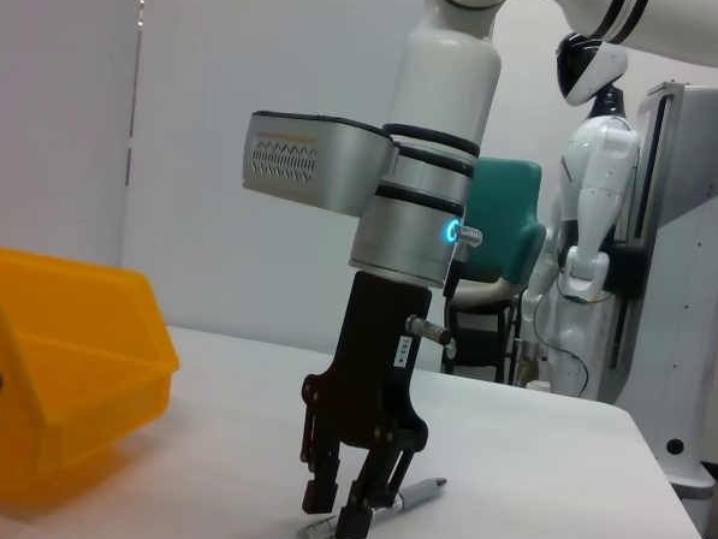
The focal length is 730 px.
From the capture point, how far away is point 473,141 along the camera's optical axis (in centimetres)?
39.8

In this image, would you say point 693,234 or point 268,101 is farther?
point 693,234

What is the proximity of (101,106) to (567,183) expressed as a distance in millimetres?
1449

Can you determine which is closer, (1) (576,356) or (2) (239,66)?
(2) (239,66)

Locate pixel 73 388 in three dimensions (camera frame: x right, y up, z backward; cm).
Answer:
(-20.4, -8.5, -52.4)

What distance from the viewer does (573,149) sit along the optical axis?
6.387 feet

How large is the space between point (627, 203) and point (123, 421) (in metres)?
1.730

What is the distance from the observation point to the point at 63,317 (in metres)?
0.526

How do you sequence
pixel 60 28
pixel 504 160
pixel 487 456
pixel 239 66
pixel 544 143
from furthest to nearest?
pixel 544 143, pixel 504 160, pixel 239 66, pixel 60 28, pixel 487 456

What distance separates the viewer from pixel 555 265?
2074mm

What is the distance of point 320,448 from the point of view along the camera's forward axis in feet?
1.361

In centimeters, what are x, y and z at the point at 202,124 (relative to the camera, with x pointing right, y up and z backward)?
(-18.0, 16.7, -84.2)

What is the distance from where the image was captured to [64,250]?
2.497 feet

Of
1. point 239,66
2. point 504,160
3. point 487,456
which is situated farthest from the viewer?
point 504,160

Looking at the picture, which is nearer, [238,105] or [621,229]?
[238,105]

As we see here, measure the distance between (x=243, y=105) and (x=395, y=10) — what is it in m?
0.197

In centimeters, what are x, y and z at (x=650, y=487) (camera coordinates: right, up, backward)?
(22.2, -16.7, -56.8)

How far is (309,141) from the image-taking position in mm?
362

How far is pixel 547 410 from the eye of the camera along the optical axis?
28.76 inches

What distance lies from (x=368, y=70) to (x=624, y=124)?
1.220m

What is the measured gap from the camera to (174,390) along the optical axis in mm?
643

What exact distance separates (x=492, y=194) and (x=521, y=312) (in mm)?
693

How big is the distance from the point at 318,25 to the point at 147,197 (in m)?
0.281
